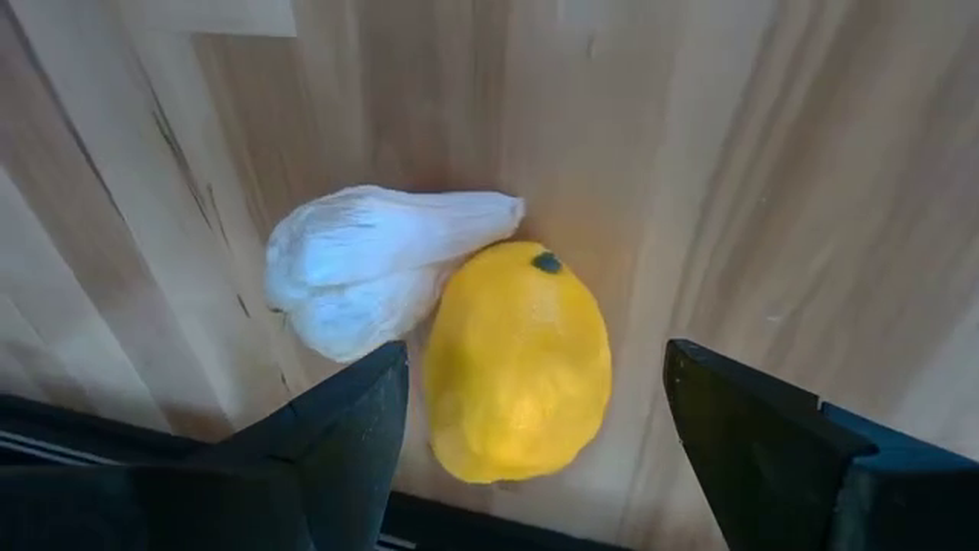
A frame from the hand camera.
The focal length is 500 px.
For an observer opposite the camera and looking at it, does the garlic appear to the right of the yellow lemon? -> yes
To avoid crossing, the arm entering from the image's left edge should take which object, the yellow lemon or the garlic? -> the garlic
